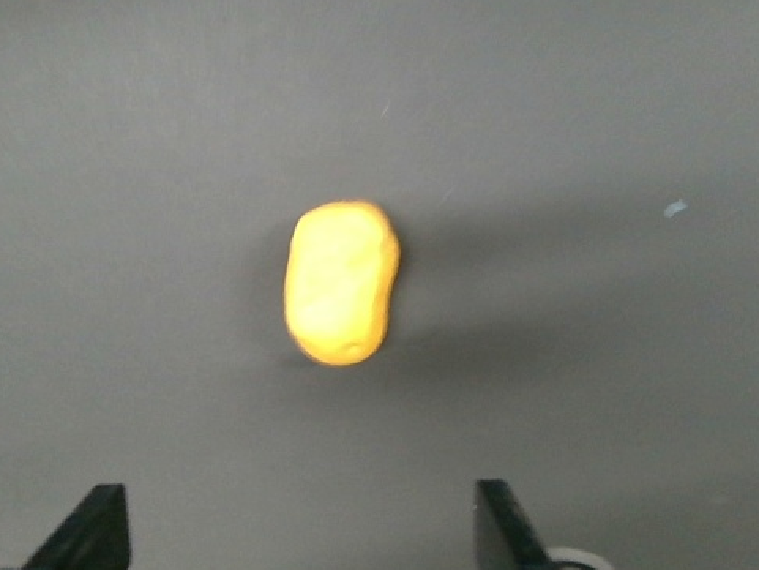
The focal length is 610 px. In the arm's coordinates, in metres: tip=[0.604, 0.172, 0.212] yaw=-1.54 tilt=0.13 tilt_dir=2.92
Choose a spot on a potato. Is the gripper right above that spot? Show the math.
Potato: at (341, 283)
Going straight down, the gripper lands at: (333, 340)
Error right in the picture ≈ 0.005 m
Error up in the picture ≈ 0.032 m
Picture right, in the arm's axes = (cos(yaw), sin(yaw)) = (cos(-1.54), sin(-1.54)) = (0.031, -1.000)
Picture up, in the arm's axes = (-sin(yaw), cos(yaw)) = (1.000, 0.031)
Move = error right * picture right + error up * picture up = 0.005 * (0.031, -1.000) + 0.032 * (1.000, 0.031) = (0.032, -0.004) m
Goal = tip + move = (0.604, 0.172) + (0.032, -0.004) = (0.636, 0.168) m
Length of the move = sqrt(0.032^2 + (-0.004)^2) = 0.032 m
Lined up (within 0.02 m)? 0.032 >= 0.02, so no
